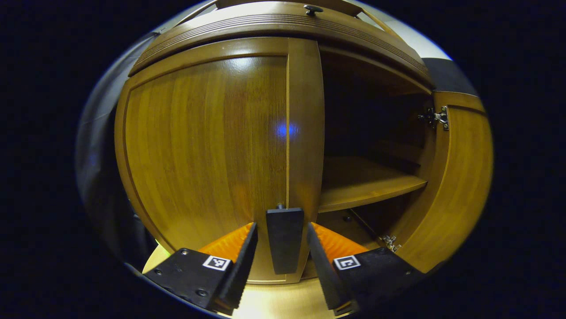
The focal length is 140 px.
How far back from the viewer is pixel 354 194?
15.9cm

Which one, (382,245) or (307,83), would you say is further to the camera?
(382,245)

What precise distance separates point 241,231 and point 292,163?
86 millimetres

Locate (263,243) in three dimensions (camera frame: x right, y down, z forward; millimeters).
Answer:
(-23, 113, 145)

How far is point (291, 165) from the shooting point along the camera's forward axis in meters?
0.11

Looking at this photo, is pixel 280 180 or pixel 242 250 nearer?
pixel 242 250

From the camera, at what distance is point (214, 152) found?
0.370ft

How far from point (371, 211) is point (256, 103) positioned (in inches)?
18.24

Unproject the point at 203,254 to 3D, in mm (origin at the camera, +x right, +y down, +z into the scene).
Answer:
(-52, 69, 62)

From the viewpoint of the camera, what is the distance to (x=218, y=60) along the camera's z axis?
88 mm

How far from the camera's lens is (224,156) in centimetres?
11.5

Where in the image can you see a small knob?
(312, 9)

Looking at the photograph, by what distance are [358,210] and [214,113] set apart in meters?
0.53

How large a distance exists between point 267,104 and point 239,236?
12.8 cm

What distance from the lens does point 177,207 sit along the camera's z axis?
0.421 ft

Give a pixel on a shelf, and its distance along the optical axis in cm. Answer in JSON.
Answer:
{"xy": [362, 181], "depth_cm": 19.7}

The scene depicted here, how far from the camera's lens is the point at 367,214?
0.38 meters

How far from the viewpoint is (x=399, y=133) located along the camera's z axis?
0.24 metres

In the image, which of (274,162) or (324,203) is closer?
(274,162)
